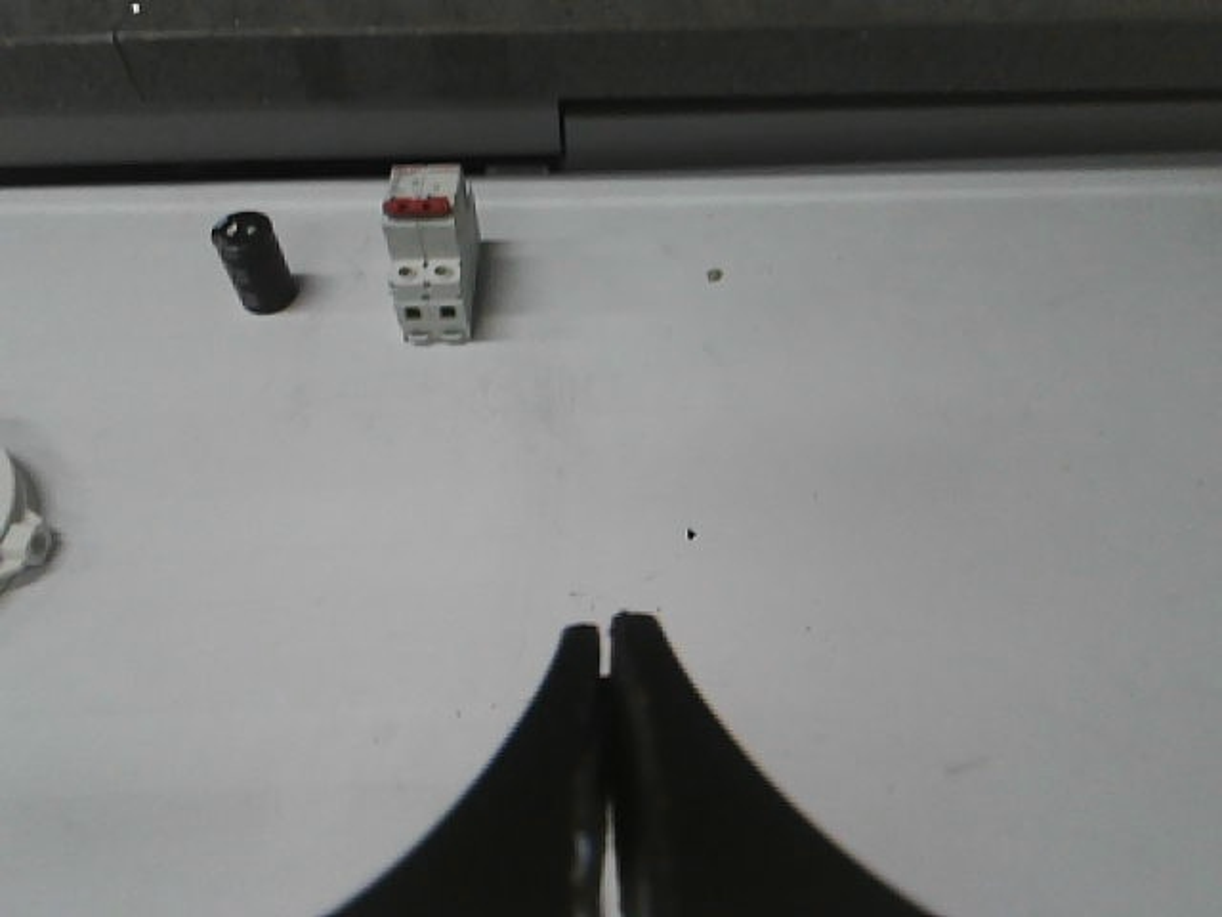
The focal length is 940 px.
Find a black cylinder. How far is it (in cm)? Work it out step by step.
Pixel: (243, 237)
Edge pixels: (234, 215), (278, 310)
Apparent size = sqrt((278 - 234)^2 + (310 - 215)^2) = 105 px
Real size ≈ 5.2 cm
Distance = focal length * real size / apparent size = 940 * 5.2 / 105 = 46.6 cm
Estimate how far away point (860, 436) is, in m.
0.448
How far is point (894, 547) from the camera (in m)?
0.410
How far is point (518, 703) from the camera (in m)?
0.369
